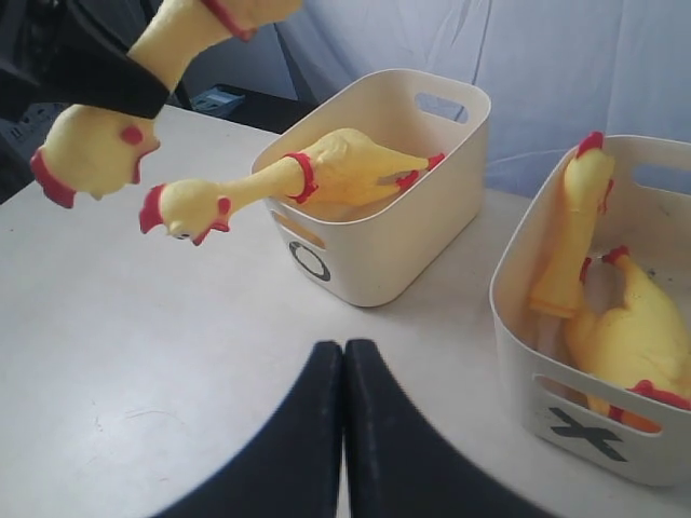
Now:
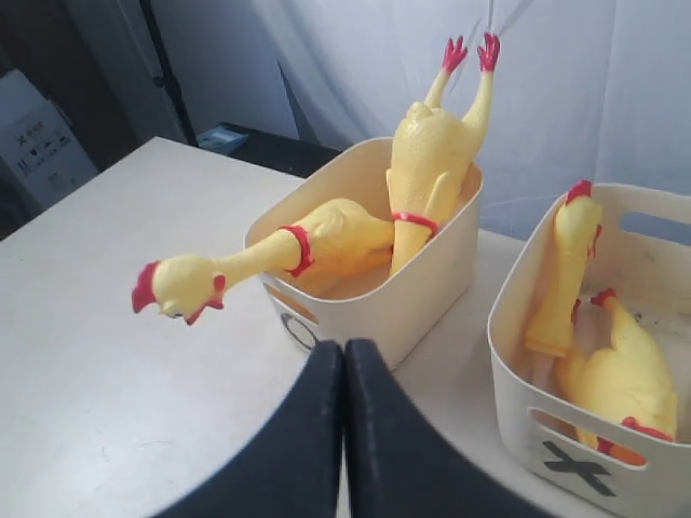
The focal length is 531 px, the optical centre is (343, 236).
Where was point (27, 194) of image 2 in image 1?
[22, 160]
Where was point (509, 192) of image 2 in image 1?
[515, 148]
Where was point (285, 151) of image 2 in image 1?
[283, 112]
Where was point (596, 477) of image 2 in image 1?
[606, 443]
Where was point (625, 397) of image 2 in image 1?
[638, 360]
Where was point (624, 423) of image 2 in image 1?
[639, 388]
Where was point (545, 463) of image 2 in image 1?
[552, 428]
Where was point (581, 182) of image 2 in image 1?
[592, 135]
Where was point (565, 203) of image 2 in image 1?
[575, 157]
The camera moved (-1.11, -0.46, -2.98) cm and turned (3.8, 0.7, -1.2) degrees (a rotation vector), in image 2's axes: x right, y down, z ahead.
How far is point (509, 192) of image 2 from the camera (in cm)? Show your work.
In image 1: (515, 148)
Lens distortion: small
With the camera's turn undone = (515, 148) rotated by (-3.8, -0.7, 1.2) degrees = (508, 188)
Shift in y = 188 − 192 = -4 px, too small to triangulate
Estimated depth ≈ 84.1 cm
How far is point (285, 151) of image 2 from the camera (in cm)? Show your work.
In image 1: (283, 112)
Lens distortion: small
With the camera's turn undone = (283, 112) rotated by (-3.8, -0.7, 1.2) degrees = (279, 147)
Shift in x = 279 − 285 = -6 px, too small to triangulate
Estimated depth ≈ 132.2 cm
